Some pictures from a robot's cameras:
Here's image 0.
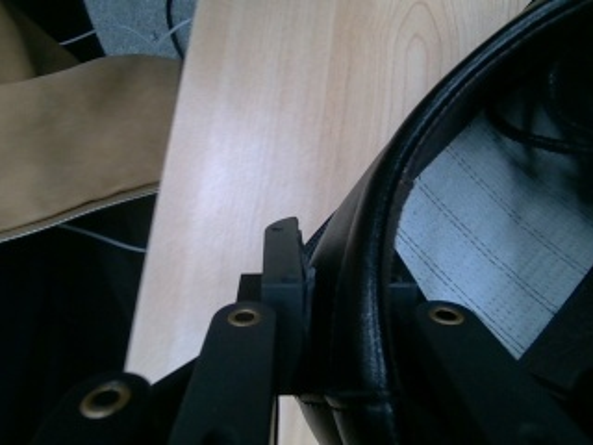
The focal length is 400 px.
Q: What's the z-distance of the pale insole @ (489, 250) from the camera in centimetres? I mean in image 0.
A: 19.6 cm
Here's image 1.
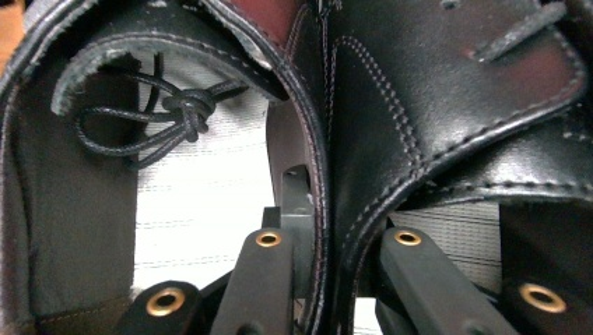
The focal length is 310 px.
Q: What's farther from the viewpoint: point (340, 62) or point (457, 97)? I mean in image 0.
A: point (340, 62)
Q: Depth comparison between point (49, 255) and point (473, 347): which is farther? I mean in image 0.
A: point (49, 255)
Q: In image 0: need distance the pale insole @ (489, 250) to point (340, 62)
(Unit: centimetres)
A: 12.7 cm
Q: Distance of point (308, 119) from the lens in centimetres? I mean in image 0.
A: 21.8 cm
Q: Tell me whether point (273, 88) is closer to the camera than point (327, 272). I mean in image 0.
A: no
